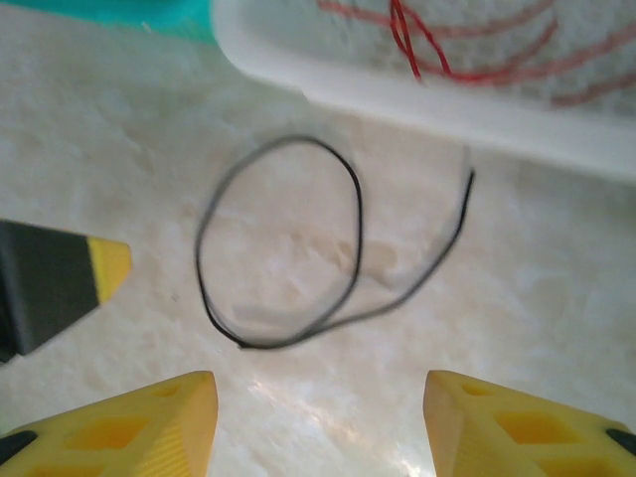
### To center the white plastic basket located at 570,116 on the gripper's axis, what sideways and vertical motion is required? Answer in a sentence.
Before approaching the white plastic basket located at 570,116, the arm must first move 0.085 metres to the right and 0.054 metres up.

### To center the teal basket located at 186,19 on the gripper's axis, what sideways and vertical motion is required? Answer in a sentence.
Before approaching the teal basket located at 186,19, the arm must first move 0.066 metres to the left and 0.089 metres up.

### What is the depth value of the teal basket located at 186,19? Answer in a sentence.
Along the camera's viewing axis, the teal basket located at 186,19 is 0.195 metres out.

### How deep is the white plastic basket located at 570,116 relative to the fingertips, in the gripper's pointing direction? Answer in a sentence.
The white plastic basket located at 570,116 lies ahead of the gripper tips, along the gripper axis, by 0.066 metres.

